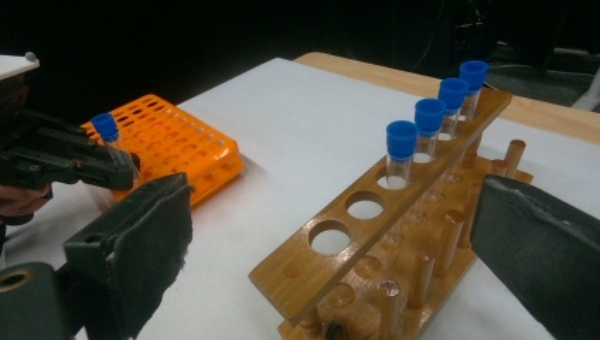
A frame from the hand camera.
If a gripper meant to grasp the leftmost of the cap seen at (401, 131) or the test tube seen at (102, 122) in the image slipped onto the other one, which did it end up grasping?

the cap

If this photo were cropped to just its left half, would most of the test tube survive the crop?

yes

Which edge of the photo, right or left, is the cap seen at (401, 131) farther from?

left

